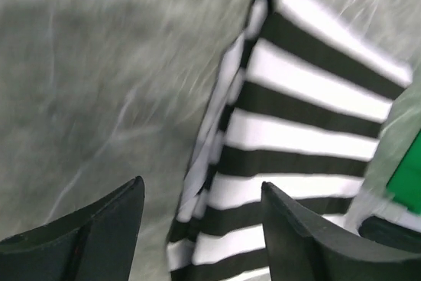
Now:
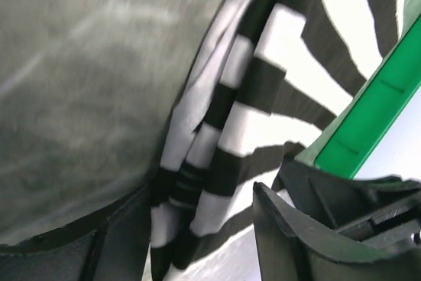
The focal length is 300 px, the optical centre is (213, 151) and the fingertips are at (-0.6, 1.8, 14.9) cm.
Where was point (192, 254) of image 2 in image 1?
[195, 278]
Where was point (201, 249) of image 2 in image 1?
[202, 276]
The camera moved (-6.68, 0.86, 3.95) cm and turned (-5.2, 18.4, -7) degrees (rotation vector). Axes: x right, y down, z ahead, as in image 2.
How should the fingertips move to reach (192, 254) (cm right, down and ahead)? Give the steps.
Same point in image 1: (195, 278)
Lens distortion: small
With the camera's turn undone = (195, 278) rotated by (5.2, -18.4, 7) degrees = (80, 246)
Parallax in x = 80 − 192 = -112 px
Pixels from centre = 80 − 213 = -133 px
Depth = (focal length × move right − pixels from centre × move ahead) / parallax = (300 × (-6.68) − (-133) × 3.95) / (-112) = (-2004 − (-525.35)) / (-112) = -1478.65 / (-112) = 13.2 cm
Right of the camera = (x − centre x) × depth / focal length = (192 − 213) × 13.2 / 300 = -0.9 cm
Down from the camera = (y − centre y) × depth / focal length = (254 − 151) × 13.2 / 300 = 4.5 cm
From the fingertips = (right, down, depth) − fingertips = (-0.9, 4.5, 13.2) − (-0.6, 1.8, 14.9) = (-0.3, 2.7, -1.7) cm
Between the fingers? maybe
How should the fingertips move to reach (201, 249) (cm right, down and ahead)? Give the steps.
Same point in image 1: (202, 276)
Lens distortion: small
With the camera's turn undone = (202, 276) rotated by (5.2, -18.4, 7) degrees = (88, 244)
Parallax in x = 88 − 201 = -113 px
Pixels from centre = 88 − 213 = -125 px
Depth = (focal length × move right − pixels from centre × move ahead) / parallax = (300 × (-6.68) − (-125) × 3.95) / (-113) = (-2004 − (-493.75)) / (-113) = -1510.25 / (-113) = 13.4 cm
Right of the camera = (x − centre x) × depth / focal length = (201 − 213) × 13.4 / 300 = -0.5 cm
Down from the camera = (y − centre y) × depth / focal length = (249 − 151) × 13.4 / 300 = 4.4 cm
From the fingertips = (right, down, depth) − fingertips = (-0.5, 4.4, 13.4) − (-0.6, 1.8, 14.9) = (0.1, 2.6, -1.5) cm
Between the fingers? maybe
